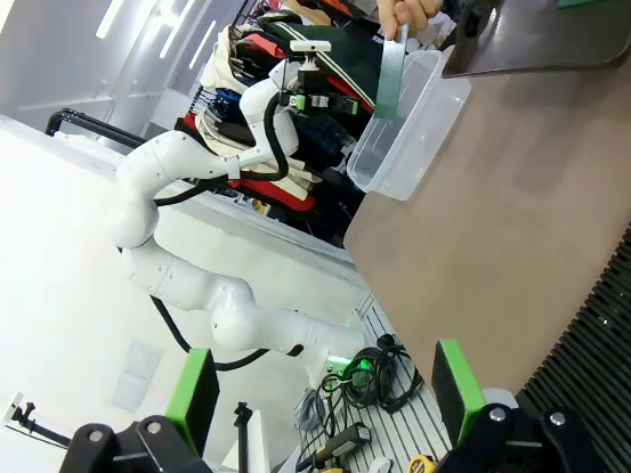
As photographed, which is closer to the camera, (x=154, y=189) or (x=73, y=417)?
(x=154, y=189)

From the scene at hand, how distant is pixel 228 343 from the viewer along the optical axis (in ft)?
2.995

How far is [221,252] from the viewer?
2.010 metres

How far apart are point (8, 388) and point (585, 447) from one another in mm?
3086

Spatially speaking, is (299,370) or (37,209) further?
(299,370)

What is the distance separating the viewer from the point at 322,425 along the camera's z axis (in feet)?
3.279

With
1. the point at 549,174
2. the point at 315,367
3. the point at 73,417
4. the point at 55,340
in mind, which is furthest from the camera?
the point at 73,417

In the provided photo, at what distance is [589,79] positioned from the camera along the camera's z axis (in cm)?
46.9

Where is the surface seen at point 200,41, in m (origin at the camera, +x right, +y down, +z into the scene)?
(-1.778, -3.006, 5.708)

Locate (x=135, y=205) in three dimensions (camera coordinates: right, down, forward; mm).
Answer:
(-371, -64, 795)

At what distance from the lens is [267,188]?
84.30 inches

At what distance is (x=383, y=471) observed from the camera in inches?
28.38

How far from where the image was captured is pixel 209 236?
1.973 metres

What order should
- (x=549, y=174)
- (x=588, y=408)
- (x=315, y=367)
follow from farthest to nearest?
(x=315, y=367) > (x=549, y=174) > (x=588, y=408)

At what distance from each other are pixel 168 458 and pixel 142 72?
198.32 inches

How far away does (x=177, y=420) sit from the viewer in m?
0.106

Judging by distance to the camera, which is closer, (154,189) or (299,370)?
(154,189)

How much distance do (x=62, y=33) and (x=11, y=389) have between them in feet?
7.765

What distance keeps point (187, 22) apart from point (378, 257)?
528.0cm

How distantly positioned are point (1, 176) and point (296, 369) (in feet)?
6.342

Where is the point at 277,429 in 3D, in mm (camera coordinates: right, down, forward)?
(-238, 1211, 2395)

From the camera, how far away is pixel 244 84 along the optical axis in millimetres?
1822

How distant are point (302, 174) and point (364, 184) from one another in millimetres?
1251
